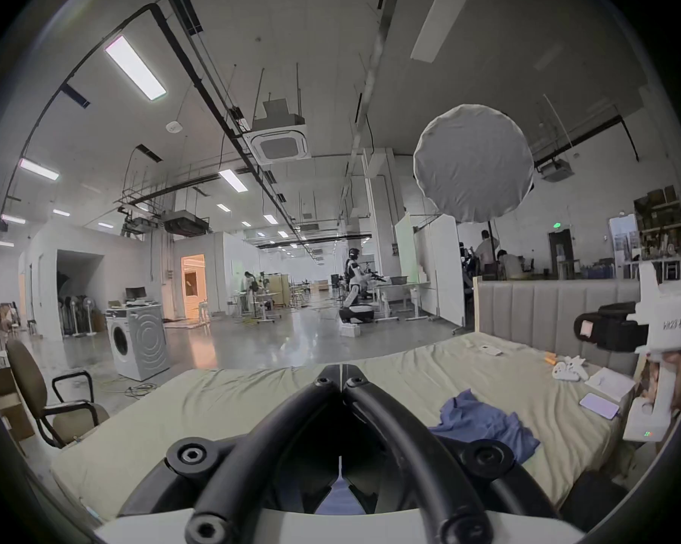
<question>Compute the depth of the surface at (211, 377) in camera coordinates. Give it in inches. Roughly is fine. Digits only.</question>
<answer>38</answer>
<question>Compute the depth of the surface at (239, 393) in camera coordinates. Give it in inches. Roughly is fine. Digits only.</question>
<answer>33</answer>
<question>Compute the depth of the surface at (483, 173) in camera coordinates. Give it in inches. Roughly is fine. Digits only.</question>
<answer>43</answer>
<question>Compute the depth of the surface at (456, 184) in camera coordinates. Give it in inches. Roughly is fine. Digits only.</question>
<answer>49</answer>
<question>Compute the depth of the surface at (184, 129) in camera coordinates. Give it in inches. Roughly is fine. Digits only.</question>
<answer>148</answer>
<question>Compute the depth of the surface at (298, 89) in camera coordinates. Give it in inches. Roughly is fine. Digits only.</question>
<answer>143</answer>
